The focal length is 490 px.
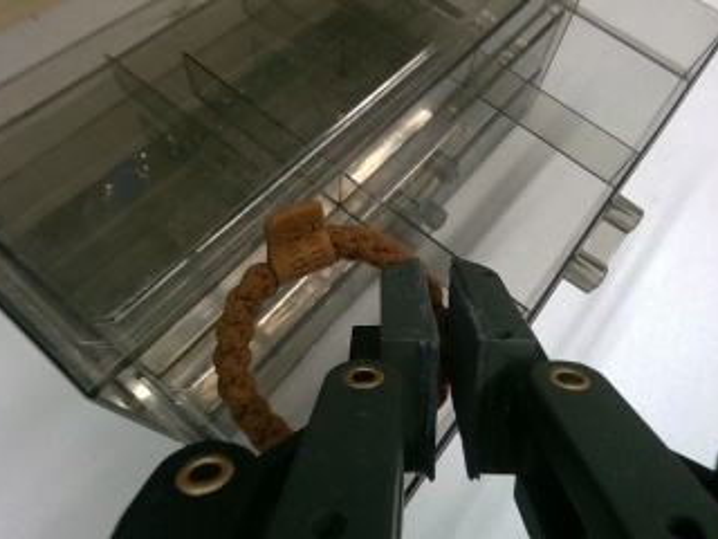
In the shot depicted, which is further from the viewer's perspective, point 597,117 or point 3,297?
point 597,117

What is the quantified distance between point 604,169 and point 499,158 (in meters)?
0.059

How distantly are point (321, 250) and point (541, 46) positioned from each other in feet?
0.581

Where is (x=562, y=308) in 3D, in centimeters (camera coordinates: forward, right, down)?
(22.3, 9.6, 1.9)

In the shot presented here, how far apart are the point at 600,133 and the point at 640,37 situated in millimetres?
82

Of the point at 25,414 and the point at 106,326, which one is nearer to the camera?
the point at 106,326

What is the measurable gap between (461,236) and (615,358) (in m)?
0.091

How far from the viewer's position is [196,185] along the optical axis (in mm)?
237

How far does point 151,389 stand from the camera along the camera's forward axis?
0.108 meters

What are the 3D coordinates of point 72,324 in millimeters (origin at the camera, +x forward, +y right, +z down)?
(104, -59, 11)

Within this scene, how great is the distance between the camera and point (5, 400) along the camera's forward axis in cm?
20.0

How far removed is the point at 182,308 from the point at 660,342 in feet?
0.689

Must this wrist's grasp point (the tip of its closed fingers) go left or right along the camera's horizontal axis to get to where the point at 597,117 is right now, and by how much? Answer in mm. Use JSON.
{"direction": "right", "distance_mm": 123}

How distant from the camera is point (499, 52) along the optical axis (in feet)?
0.620

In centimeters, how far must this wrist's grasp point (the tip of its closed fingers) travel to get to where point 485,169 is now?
16.4

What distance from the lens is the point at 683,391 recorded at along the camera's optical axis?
20.8cm

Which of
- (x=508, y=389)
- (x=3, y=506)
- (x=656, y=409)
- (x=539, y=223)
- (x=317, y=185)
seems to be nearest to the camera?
(x=508, y=389)

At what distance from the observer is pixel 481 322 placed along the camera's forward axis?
80mm

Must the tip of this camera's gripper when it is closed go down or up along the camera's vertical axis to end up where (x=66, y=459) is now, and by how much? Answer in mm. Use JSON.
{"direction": "down", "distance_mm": 64}

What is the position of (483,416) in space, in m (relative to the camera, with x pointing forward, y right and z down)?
(0.077, 0.020, 0.023)

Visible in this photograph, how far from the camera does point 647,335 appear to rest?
21.9cm

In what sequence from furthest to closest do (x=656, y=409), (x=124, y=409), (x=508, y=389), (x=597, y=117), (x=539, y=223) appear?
1. (x=597, y=117)
2. (x=539, y=223)
3. (x=656, y=409)
4. (x=124, y=409)
5. (x=508, y=389)

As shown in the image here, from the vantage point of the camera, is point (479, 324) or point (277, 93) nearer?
point (479, 324)

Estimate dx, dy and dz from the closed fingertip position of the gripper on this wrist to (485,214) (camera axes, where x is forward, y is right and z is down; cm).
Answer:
(13.2, 4.7, -3.6)

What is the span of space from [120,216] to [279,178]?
0.143 metres

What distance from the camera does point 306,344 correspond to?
21.0cm

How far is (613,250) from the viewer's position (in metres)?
0.138
